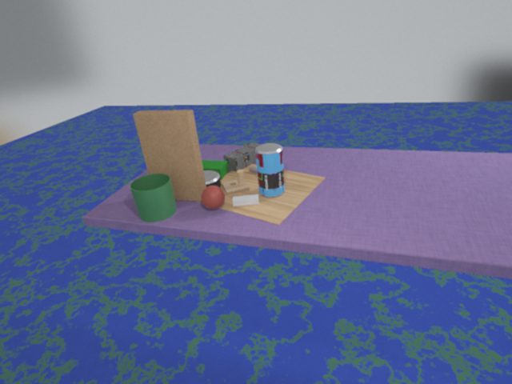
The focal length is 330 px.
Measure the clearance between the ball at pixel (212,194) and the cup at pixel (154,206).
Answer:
approx. 6.6 cm
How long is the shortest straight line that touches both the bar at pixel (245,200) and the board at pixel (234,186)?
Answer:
approx. 4.2 cm
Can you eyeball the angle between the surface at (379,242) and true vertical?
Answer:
approx. 90°
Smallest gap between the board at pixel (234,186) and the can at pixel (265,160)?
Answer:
approx. 2.7 cm
